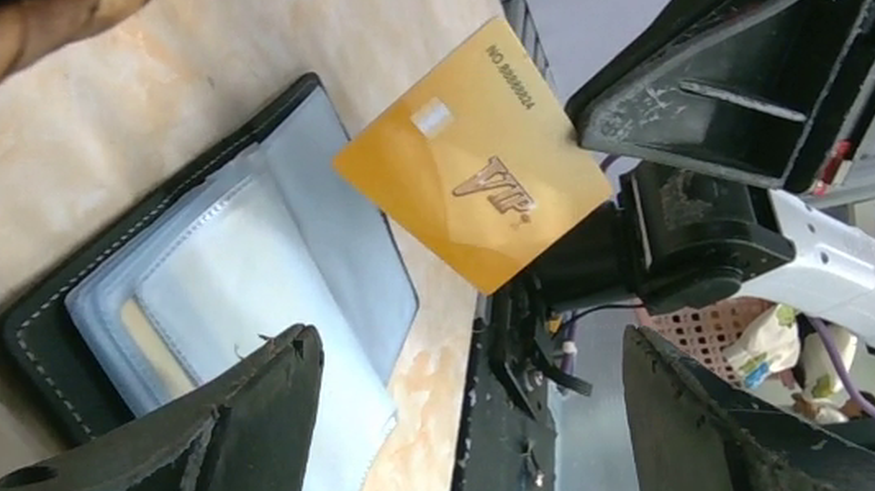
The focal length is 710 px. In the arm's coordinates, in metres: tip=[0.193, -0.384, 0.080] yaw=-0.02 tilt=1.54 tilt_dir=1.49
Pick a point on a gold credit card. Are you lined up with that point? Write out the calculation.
Gold credit card: pixel (469, 164)
Going straight down, the gripper lands at: (211, 398)
Error right in the image: about 0.007 m
Error up in the image: about 0.056 m
Image right, in the arm's axes = (cos(yaw), sin(yaw)) = (cos(-0.02), sin(-0.02)) = (1.000, -0.020)
Image up, in the arm's axes = (-sin(yaw), cos(yaw)) = (0.020, 1.000)
Move = error right * image right + error up * image up = 0.007 * (1.000, -0.020) + 0.056 * (0.020, 1.000) = (0.008, 0.056) m
New position = tip + move = (0.193, -0.384) + (0.008, 0.056) = (0.201, -0.328) m
Length of the move = sqrt(0.008^2 + 0.056^2) = 0.057 m
Lined up (within 0.02 m)? 0.057 >= 0.02, so no
